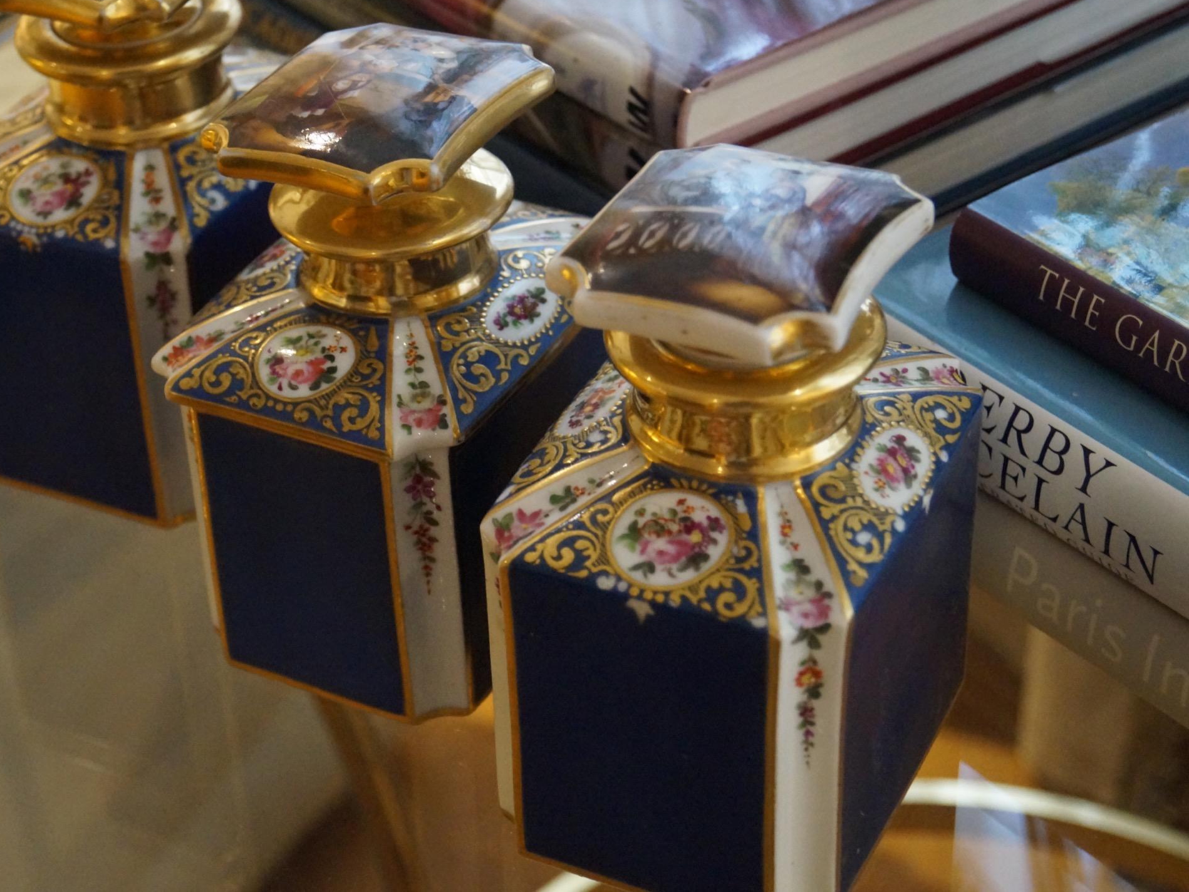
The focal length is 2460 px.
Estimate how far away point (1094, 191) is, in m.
0.604
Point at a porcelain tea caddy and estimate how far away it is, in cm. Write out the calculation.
Location: (371, 368)
Opposite edges: (341, 698), (408, 31)
Size in the image = sqrt((408 - 341)**2 + (698 - 31)**2) = 670 px
Physical size ~ 15.3 cm
Distance from the camera = focal length * physical size / size in the image = 2460 * 15.3 / 670 = 56.2 cm
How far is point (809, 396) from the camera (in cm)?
50.0
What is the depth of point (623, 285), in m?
0.485
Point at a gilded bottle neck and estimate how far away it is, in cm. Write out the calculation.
Location: (746, 406)
Opposite edges: (629, 415), (857, 398)
Size in the image = sqrt((857 - 629)**2 + (415 - 398)**2) = 229 px
Physical size ~ 4.7 cm
Distance from the camera = focal length * physical size / size in the image = 2460 * 4.7 / 229 = 50.5 cm
